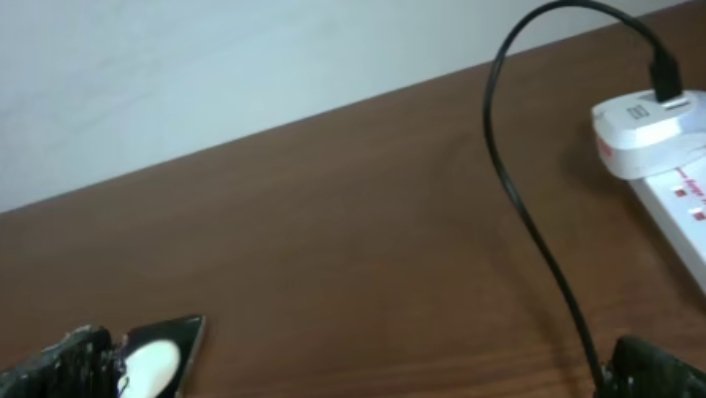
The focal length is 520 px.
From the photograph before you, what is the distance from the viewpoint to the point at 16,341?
0.47m

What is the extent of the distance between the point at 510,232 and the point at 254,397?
0.658 ft

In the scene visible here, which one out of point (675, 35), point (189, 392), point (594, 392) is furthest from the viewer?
point (675, 35)

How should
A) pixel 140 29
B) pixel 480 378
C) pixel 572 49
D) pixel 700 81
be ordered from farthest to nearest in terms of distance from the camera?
pixel 140 29
pixel 572 49
pixel 700 81
pixel 480 378

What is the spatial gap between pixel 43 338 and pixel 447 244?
0.36 metres

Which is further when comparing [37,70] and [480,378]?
[37,70]

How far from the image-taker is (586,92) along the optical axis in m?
0.47

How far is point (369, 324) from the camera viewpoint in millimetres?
339

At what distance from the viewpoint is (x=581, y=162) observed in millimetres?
391

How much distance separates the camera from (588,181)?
370 mm

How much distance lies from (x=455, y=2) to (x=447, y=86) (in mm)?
92

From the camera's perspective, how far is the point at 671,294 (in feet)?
0.91

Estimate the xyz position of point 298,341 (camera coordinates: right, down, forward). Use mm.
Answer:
(-36, 94, 349)

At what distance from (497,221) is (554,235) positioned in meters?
0.04

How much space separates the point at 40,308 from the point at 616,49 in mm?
624

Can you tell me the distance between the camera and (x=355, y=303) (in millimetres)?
358

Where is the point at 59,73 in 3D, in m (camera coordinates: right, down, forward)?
(-0.358, -0.153, 0.626)

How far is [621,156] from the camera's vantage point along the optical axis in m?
0.31

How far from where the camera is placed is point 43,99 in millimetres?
646

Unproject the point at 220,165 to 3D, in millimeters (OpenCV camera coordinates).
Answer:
(-158, -41, 620)

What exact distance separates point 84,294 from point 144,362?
159 millimetres

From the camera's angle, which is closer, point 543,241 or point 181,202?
point 543,241

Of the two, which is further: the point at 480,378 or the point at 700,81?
the point at 700,81
